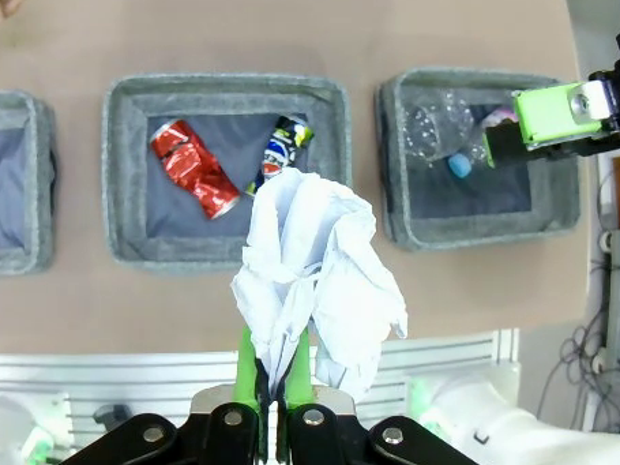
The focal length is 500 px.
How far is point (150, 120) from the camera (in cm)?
61.9
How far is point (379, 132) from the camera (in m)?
0.648
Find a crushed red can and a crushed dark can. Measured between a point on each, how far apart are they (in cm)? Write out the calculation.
Crushed red can: at (192, 168), depth: about 58.6 cm
Crushed dark can: at (289, 138), depth: about 58.8 cm
Offset across the image: about 12.1 cm
Depth offset = 58.8 - 58.6 = 0.2 cm
Straight-line distance = sqrt(offset across the image^2 + depth offset^2) = sqrt(12.1^2 + 0.2^2) = 12.1 cm
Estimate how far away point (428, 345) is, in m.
0.810
